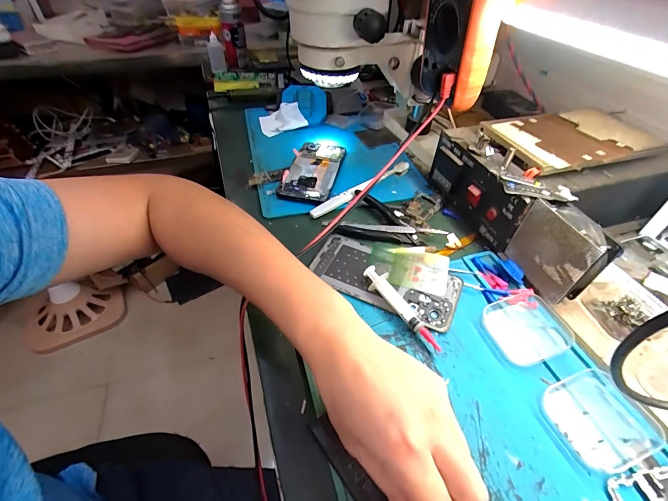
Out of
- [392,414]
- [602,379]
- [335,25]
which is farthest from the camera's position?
[335,25]

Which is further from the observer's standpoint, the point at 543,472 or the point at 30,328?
the point at 30,328

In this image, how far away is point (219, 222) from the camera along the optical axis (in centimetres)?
28.8

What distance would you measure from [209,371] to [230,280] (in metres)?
0.95

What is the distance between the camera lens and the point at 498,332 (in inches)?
12.63

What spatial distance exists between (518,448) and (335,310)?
175 mm

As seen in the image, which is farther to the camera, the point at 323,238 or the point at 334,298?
the point at 323,238

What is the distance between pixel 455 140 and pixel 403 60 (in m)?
0.14

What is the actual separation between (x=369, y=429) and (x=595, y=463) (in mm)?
186

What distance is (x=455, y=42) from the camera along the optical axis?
33.3 cm

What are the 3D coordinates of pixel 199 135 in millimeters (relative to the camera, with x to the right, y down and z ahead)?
(-463, -395, 1134)

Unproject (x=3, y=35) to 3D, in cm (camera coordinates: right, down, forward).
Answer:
(-75.8, -49.2, 75.6)

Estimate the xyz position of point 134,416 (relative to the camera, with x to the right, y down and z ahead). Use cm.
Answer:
(-59.4, 49.4, 98.0)

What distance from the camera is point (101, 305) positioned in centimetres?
119.1

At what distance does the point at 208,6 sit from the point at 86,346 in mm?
1106

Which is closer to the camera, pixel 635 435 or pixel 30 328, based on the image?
pixel 635 435

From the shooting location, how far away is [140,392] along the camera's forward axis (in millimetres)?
1028

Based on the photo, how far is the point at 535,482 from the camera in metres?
0.23

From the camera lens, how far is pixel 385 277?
344 millimetres

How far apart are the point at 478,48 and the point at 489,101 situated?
1.041 ft

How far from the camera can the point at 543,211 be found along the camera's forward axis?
33.0 cm

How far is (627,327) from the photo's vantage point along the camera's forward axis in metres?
0.33

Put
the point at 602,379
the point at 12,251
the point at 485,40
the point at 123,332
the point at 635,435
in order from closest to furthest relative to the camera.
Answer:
the point at 12,251 → the point at 635,435 → the point at 602,379 → the point at 485,40 → the point at 123,332
